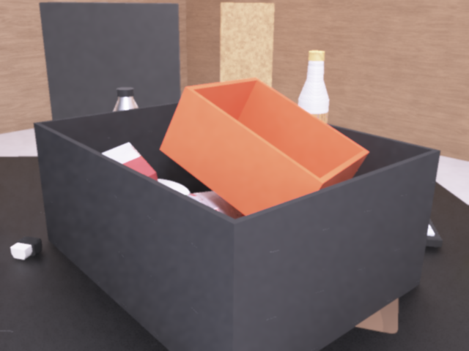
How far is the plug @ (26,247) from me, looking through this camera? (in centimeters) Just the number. 64.2
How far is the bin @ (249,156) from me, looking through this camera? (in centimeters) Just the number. 46.3
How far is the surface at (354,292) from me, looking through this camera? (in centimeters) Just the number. 50.1
